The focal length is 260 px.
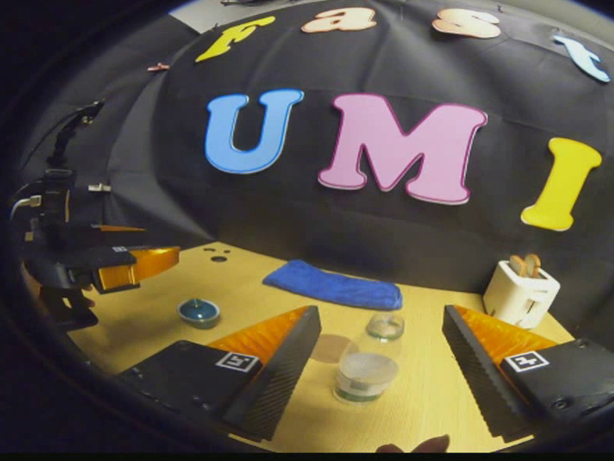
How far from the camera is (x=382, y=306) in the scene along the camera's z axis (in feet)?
1.905

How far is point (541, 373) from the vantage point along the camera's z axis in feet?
0.144

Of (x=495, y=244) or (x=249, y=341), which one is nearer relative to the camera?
(x=249, y=341)

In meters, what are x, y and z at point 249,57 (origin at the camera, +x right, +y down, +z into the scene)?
(-0.264, -0.699, 0.725)

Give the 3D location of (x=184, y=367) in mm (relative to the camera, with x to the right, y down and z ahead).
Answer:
(-50, 55, 75)

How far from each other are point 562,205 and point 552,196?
0.167 ft

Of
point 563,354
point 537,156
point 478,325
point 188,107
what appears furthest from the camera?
point 188,107

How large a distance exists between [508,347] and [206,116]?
0.952 metres

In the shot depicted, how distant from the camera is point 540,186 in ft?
1.576

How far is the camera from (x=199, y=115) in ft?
2.466

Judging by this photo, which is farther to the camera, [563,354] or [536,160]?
[536,160]

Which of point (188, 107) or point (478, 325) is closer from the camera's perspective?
point (478, 325)

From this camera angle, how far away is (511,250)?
0.561 m

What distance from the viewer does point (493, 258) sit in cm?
59.0

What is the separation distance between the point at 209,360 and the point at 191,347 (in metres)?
0.014

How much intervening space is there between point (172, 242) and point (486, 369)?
3.202 ft

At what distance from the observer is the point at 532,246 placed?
20.81 inches

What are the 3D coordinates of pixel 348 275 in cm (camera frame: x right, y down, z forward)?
(12.6, 15.9, 78.5)

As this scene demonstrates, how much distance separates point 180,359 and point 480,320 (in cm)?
14.2

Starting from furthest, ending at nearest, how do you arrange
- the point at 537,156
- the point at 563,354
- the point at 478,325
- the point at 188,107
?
the point at 188,107, the point at 537,156, the point at 478,325, the point at 563,354

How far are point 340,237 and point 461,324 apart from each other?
25.96 inches

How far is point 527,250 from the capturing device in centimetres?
53.8

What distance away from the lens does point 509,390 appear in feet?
0.155
